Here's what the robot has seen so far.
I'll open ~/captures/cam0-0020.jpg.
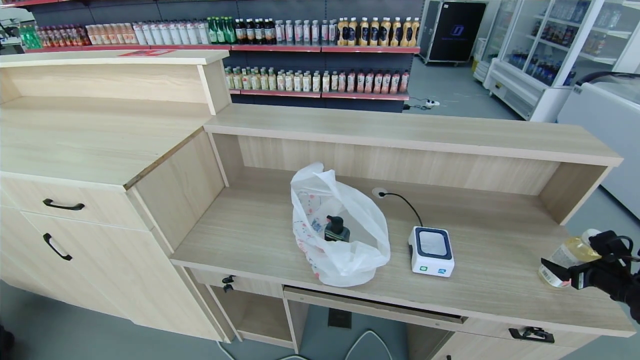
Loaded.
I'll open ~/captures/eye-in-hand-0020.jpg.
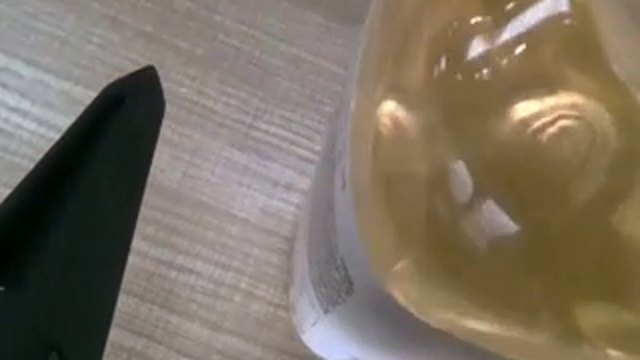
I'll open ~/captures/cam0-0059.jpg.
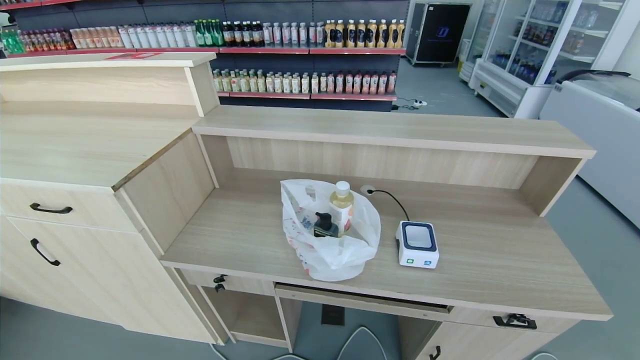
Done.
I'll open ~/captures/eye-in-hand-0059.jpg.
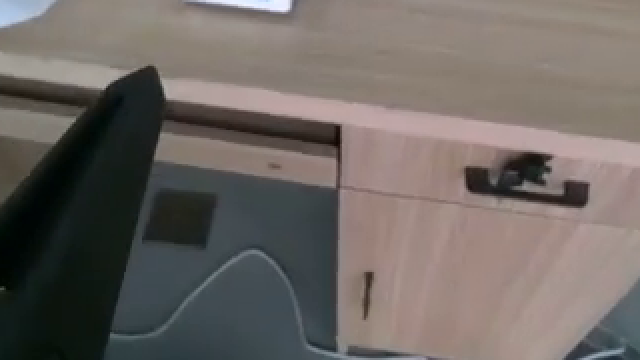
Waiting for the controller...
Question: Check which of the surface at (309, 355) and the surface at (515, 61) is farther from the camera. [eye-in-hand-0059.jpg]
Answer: The surface at (309, 355) is further.

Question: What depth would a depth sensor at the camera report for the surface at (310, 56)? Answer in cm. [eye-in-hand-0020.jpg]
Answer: Estimated at 20.7 cm.

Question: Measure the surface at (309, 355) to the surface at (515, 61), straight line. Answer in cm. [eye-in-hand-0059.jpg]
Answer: My estimate is 66.7 cm.

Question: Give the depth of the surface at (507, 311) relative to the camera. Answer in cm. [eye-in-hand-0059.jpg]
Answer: 83.3 cm.

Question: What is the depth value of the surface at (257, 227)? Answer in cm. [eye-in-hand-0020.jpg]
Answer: That's 19.1 cm.

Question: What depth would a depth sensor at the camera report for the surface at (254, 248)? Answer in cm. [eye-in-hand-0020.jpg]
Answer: Roughly 18.9 cm.

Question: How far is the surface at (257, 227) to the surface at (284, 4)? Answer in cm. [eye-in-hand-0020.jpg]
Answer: Roughly 7.3 cm in a straight line.

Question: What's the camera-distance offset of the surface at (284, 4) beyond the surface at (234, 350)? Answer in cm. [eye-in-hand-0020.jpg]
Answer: 2.8 cm, approximately.

